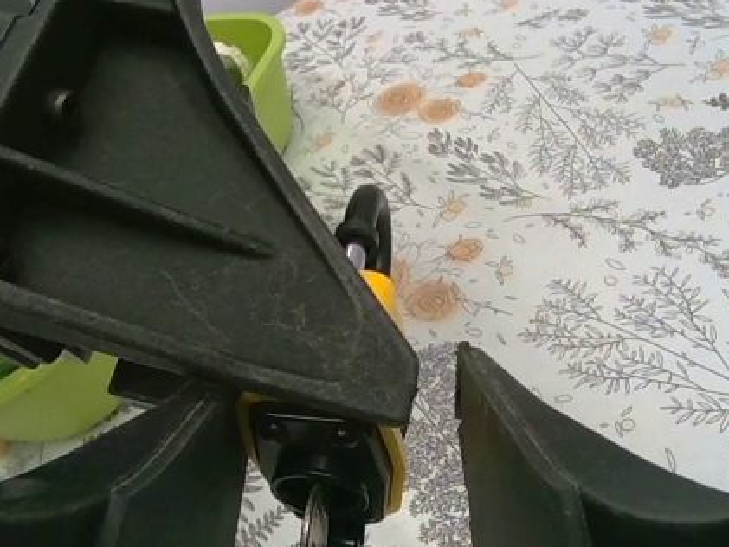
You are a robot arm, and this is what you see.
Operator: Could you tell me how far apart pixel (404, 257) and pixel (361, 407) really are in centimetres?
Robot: I'd say 29.6 centimetres.
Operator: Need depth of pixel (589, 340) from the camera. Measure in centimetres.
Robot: It's 32.9 centimetres away.
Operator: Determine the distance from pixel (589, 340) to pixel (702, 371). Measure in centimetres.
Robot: Straight line: 5.1 centimetres.
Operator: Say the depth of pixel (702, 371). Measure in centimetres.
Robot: Depth: 30.1 centimetres.
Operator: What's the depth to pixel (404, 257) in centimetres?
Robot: Looks like 40.5 centimetres.
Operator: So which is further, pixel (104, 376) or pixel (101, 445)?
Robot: I think pixel (104, 376).
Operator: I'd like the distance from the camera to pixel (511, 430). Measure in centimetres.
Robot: 9.6 centimetres from the camera.
